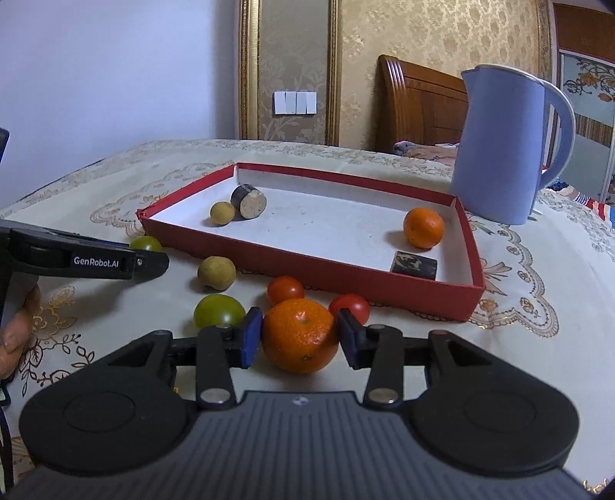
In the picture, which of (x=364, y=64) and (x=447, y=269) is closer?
(x=447, y=269)

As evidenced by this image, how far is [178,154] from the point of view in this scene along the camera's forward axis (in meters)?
0.628

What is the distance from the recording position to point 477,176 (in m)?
0.358

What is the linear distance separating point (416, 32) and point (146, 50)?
1264 millimetres

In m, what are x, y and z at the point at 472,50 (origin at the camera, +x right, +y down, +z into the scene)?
(1.083, -1.210, 1.245)

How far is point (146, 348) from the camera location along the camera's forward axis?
78mm

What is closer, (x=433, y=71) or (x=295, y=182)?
(x=295, y=182)

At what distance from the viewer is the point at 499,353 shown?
0.512 feet

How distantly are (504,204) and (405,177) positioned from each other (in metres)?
0.200

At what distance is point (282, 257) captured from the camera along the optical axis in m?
0.215

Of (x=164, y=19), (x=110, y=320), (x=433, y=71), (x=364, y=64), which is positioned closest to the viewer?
(x=110, y=320)

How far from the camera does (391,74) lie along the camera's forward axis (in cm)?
107.3

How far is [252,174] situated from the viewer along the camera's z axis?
0.412 m

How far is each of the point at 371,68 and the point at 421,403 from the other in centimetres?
137.5

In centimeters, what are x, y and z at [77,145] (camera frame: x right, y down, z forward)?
(-83.6, -36.6, 78.8)

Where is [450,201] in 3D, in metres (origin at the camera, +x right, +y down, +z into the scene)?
(0.190, -0.052, 0.323)

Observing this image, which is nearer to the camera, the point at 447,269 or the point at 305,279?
the point at 305,279

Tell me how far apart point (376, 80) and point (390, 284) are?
126.2cm

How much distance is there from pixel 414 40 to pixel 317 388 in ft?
5.185

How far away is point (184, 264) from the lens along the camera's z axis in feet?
0.821

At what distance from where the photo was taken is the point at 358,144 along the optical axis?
1251mm

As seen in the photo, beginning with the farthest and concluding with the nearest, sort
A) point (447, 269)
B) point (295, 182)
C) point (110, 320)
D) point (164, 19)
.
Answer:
point (164, 19) → point (295, 182) → point (447, 269) → point (110, 320)

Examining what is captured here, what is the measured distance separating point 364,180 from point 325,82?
87.2cm
